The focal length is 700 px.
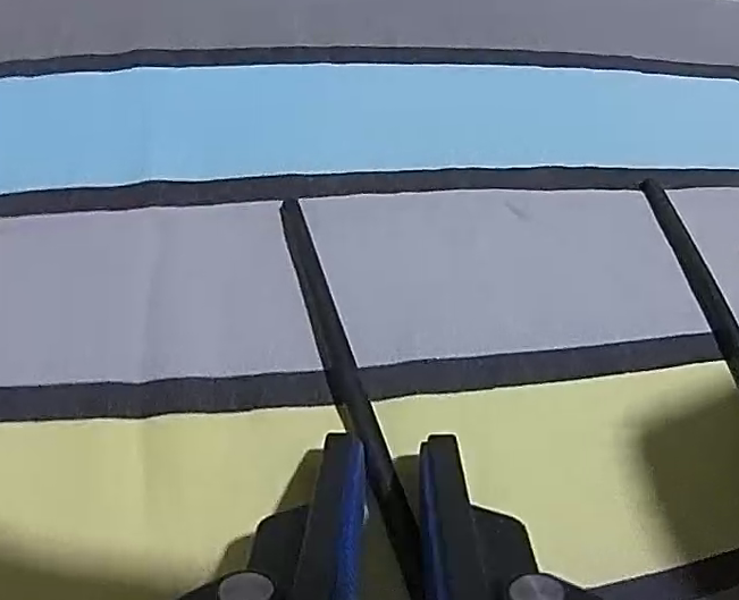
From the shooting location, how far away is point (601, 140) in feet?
0.615

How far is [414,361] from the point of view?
144mm

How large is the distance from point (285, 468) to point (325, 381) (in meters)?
0.020

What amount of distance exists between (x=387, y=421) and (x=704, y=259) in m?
0.096

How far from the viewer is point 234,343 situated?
142 mm

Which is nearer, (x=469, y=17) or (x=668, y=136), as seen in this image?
(x=668, y=136)

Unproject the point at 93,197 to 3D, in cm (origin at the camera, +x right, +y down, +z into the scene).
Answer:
(-6.6, -2.4, 15.7)

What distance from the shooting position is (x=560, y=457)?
0.443 feet

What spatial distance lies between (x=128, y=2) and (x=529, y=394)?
170 millimetres

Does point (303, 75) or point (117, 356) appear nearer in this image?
point (117, 356)

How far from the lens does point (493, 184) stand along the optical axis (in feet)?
0.567

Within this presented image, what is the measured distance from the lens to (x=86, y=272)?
0.480 ft

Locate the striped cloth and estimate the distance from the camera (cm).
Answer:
(291, 27), 20.0 cm

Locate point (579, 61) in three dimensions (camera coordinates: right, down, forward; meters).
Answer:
(0.067, -0.076, 0.207)

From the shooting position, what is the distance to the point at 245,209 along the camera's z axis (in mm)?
160

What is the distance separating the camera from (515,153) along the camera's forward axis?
18.0 cm

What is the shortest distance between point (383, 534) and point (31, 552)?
2.62 inches

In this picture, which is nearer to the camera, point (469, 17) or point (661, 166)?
point (661, 166)

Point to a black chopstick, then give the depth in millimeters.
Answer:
(330, 313), 148 millimeters
